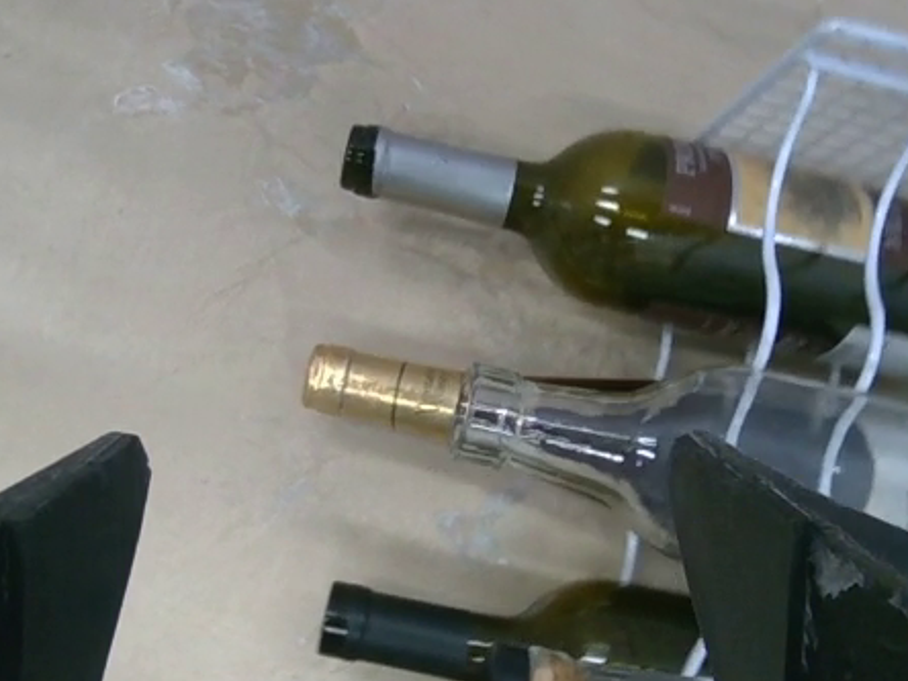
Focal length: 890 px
To tap the bottle at (637, 211) on the edge farthest from the gripper, which edge should the gripper aim for, left or right as seen by the camera?
Right
Tapping the bottle at (637, 211) on its right edge sends it which way, away from the centre or toward the centre of the image?
Toward the centre
